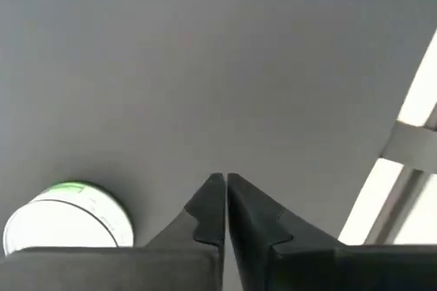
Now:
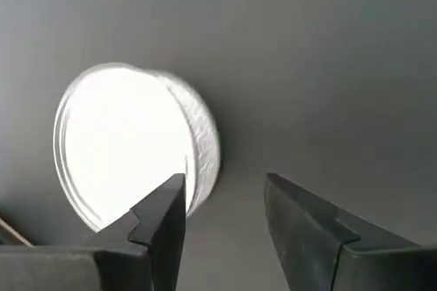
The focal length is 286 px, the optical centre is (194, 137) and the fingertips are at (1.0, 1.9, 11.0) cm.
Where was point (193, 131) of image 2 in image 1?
[105, 225]
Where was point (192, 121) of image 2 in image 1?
[102, 219]
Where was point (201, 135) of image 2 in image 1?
[112, 224]
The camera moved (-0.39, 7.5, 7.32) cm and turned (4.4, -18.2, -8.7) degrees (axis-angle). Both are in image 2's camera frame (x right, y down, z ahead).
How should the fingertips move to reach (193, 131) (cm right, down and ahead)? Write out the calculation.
In image 1: (105, 225)
Lens distortion: small
Corrected for the turn = (105, 225) rotated by (-4.4, 18.2, 8.7) degrees = (184, 237)
Parallax in y = 237 - 131 = 106 px
Pixels from centre = 237 - 137 = 100 px
Depth = (focal length · move down - pixels from centre · move ahead) / parallax = (286 · 7.5 - 100 · 7.32) / 106 = (2145 - 732) / 106 = 1413 / 106 = 13.3 cm
Right of the camera = (x - centre x) · depth / focal length = (193 - 194) · 13.3 / 286 = 0.0 cm
Down from the camera = (y - centre y) · depth / focal length = (131 - 137) · 13.3 / 286 = -0.3 cm
From the fingertips = (right, down, depth) - fingertips = (0.0, -0.3, 13.3) - (1.0, 1.9, 11.0) = (-1.0, -2.2, 2.3) cm
Between the fingers? no
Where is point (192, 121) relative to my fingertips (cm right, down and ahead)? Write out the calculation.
In image 1: (102, 219)
Lens distortion: small
Corrected for the turn = (102, 219) rotated by (-4.4, 18.2, 8.7) degrees = (182, 230)
Parallax in y = 230 - 121 = 109 px
Pixels from centre = 230 - 137 = 93 px
Depth = (focal length · move down - pixels from centre · move ahead) / parallax = (286 · 7.5 - 93 · 7.32) / 109 = (2145 - 680.76) / 109 = 1464.24 / 109 = 13.4 cm
Right of the camera = (x - centre x) · depth / focal length = (192 - 194) · 13.4 / 286 = -0.1 cm
Down from the camera = (y - centre y) · depth / focal length = (121 - 137) · 13.4 / 286 = -0.7 cm
From the fingertips = (right, down, depth) - fingertips = (-0.1, -0.7, 13.4) - (1.0, 1.9, 11.0) = (-1.1, -2.6, 2.4) cm
Between the fingers? no
